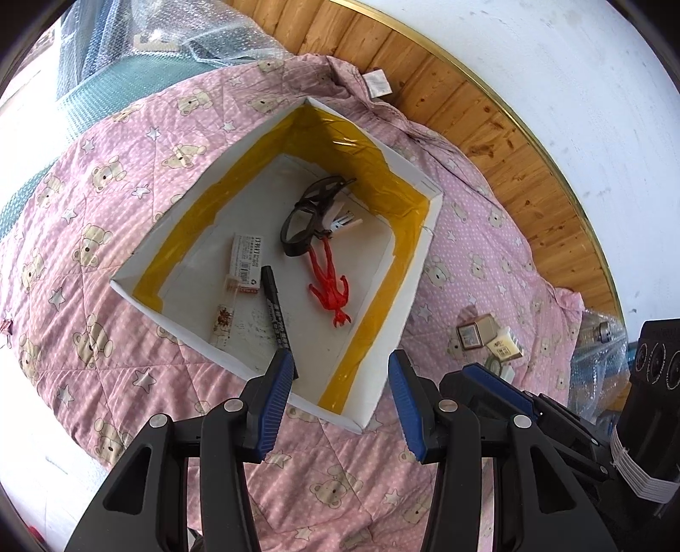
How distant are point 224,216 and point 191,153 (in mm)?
136

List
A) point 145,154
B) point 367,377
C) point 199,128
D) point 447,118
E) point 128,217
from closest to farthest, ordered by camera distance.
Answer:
point 367,377
point 128,217
point 145,154
point 199,128
point 447,118

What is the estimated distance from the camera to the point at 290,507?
0.737 feet

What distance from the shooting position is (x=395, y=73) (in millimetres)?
410

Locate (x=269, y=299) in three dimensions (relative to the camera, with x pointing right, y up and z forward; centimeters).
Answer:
(-8.0, -1.4, 28.7)

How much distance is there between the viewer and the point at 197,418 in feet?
0.236

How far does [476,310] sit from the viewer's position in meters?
0.439

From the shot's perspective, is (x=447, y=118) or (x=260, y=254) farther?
(x=447, y=118)

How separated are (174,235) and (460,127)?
567 millimetres

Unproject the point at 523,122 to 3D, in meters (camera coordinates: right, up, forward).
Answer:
(0.379, 0.340, 0.356)

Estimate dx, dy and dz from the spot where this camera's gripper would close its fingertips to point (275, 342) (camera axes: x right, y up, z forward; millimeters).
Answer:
(-73, -29, 156)

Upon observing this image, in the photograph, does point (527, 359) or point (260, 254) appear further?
point (527, 359)

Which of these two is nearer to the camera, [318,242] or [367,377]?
[367,377]

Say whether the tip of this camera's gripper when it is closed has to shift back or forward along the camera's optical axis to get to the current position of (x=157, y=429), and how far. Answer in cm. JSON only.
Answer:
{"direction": "back", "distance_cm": 7.3}

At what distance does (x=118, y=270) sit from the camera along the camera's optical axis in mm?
135

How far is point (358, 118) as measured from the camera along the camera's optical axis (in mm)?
473

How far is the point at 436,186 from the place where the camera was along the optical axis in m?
0.306

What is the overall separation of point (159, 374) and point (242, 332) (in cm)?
11.1

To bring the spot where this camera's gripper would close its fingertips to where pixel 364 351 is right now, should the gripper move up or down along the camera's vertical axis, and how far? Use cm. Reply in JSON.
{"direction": "down", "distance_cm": 2.9}

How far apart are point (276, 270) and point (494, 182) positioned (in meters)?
0.537

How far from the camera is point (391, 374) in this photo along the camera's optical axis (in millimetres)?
111

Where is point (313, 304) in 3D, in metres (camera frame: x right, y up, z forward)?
(-0.032, -0.021, 0.317)

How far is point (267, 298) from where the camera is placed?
0.288 meters

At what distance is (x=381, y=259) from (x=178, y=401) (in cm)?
32.3

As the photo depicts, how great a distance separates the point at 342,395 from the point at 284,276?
0.511 feet

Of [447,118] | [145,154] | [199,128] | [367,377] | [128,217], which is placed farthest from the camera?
[447,118]

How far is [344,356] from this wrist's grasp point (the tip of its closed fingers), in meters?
0.174
